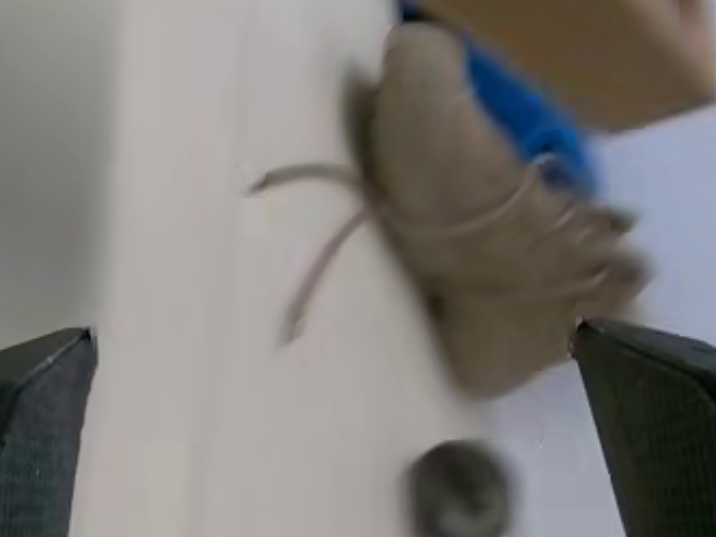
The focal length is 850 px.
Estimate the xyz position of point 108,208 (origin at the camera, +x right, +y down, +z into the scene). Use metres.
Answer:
(-0.068, -0.017, 0.228)

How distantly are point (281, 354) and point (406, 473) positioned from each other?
0.12m

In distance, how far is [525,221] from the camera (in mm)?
408

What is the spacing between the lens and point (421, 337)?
18.34 inches

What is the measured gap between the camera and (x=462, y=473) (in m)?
0.38

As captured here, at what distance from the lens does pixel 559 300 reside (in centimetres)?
43.3

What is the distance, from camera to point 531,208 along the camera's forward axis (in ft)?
1.33

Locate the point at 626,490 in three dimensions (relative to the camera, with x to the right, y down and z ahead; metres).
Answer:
(0.029, 0.025, 0.098)

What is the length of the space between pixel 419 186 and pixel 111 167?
0.20 metres

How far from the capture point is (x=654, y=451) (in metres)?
0.09

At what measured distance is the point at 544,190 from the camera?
40.6 centimetres

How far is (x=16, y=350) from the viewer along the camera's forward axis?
0.09 m

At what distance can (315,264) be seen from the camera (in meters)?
0.36

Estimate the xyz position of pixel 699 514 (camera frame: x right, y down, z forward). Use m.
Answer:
(0.030, 0.022, 0.079)
